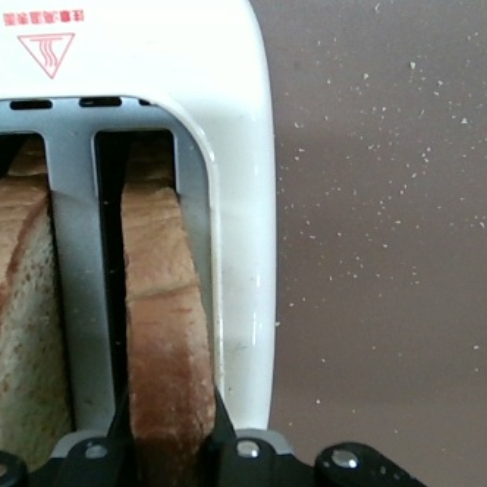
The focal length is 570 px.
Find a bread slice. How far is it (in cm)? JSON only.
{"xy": [170, 380], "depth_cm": 12.0}
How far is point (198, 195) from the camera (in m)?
0.180
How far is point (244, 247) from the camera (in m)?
0.184
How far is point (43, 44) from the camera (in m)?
0.167
